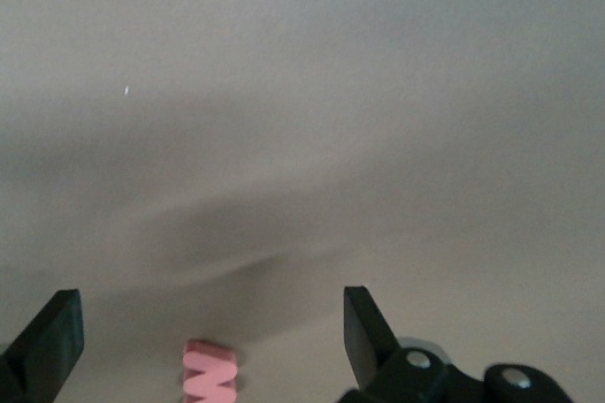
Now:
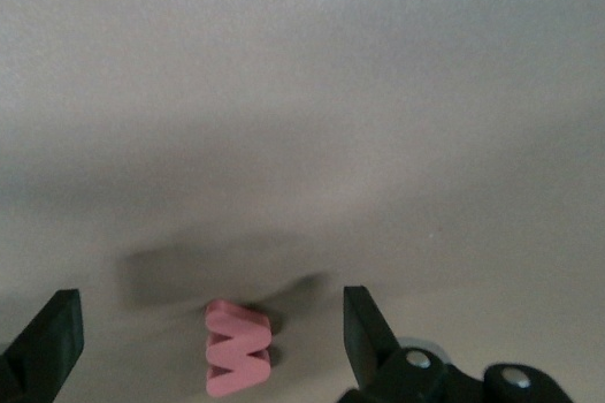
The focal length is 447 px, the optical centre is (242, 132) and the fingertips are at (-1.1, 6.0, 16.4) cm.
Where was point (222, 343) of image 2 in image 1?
[197, 377]
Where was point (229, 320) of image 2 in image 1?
[202, 358]
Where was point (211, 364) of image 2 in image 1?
[187, 393]
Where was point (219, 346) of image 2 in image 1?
[194, 379]
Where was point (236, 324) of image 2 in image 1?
[208, 360]
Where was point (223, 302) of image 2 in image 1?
[198, 342]
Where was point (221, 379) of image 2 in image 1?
out of view
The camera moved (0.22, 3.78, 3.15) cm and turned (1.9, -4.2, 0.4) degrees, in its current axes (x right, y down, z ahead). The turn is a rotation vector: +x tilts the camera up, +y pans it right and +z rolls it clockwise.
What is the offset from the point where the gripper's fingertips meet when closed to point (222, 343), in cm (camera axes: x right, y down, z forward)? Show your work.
In image 1: (197, 377)
Lens distortion: small
Corrected for the turn = (197, 377) rotated by (-1.9, 4.2, -0.4) degrees = (231, 396)
Parallax in y = 396 - 343 = 53 px
Pixels from centre = 396 - 132 = 264 px
Depth = (focal length * move down - pixels from centre * move ahead) / parallax = (447 * 3.78 - 264 * 3.15) / 53 = (1689.66 - 831.6) / 53 = 858.06 / 53 = 16.2 cm
Right of the camera = (x - centre x) * depth / focal length = (222 - 242) * 16.2 / 447 = -0.7 cm
Down from the camera = (y - centre y) * depth / focal length = (343 - 132) * 16.2 / 447 = 7.6 cm
Offset = (right, down, depth) - fingertips = (-0.7, 7.6, 16.2) - (-1.1, 6.0, 16.4) = (0.4, 1.6, -0.2) cm
If I closed now, would that point be between the fingertips? maybe
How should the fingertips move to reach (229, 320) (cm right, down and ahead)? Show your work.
In image 1: (202, 358)
Lens distortion: small
Corrected for the turn = (202, 358) rotated by (-1.9, 4.2, -0.4) degrees = (236, 376)
Parallax in y = 376 - 320 = 56 px
Pixels from centre = 376 - 132 = 244 px
Depth = (focal length * move down - pixels from centre * move ahead) / parallax = (447 * 3.78 - 244 * 3.15) / 56 = (1689.66 - 768.6) / 56 = 921.06 / 56 = 16.4 cm
Right of the camera = (x - centre x) * depth / focal length = (229 - 242) * 16.4 / 447 = -0.5 cm
Down from the camera = (y - centre y) * depth / focal length = (320 - 132) * 16.4 / 447 = 6.9 cm
Offset = (right, down, depth) - fingertips = (-0.5, 6.9, 16.4) - (-1.1, 6.0, 16.4) = (0.6, 0.9, 0.0) cm
If I closed now, would that point be between the fingertips? yes
